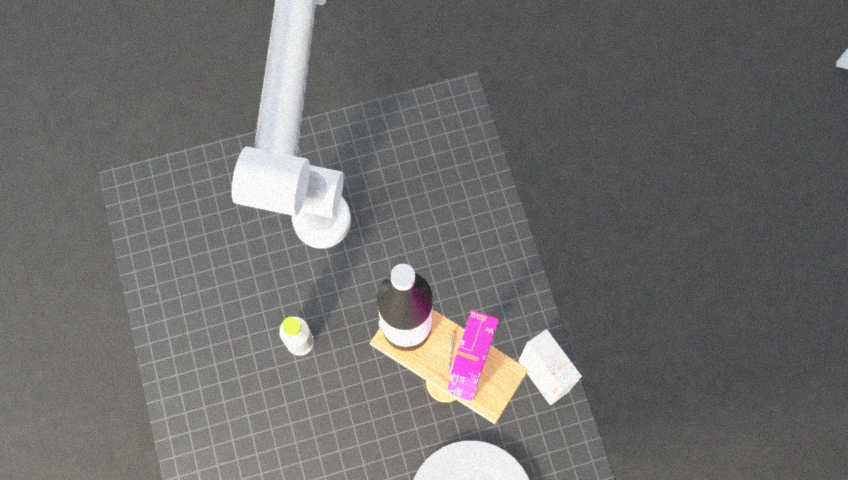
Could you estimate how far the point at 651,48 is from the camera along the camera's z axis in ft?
9.283

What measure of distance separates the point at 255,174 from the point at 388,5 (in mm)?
1610

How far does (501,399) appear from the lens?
1.544 m

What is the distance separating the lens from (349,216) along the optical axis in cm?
186.0

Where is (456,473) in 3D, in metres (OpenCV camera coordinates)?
(0.056, 0.399, 1.751)

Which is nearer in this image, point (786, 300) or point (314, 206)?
point (314, 206)

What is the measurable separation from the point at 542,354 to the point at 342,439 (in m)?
0.390

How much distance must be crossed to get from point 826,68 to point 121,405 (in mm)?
2069

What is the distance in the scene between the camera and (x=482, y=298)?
1.847 m

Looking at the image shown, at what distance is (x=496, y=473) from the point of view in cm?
174.8

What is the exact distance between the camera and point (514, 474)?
5.714 ft

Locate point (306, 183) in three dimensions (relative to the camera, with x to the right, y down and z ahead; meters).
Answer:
(-0.164, -0.079, 1.431)

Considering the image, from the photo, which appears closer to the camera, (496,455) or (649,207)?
(496,455)

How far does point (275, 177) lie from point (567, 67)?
1609 millimetres

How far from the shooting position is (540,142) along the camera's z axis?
9.012ft

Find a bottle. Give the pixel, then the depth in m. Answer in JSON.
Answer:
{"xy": [296, 335], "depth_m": 1.713}

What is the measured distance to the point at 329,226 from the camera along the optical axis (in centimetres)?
183.9
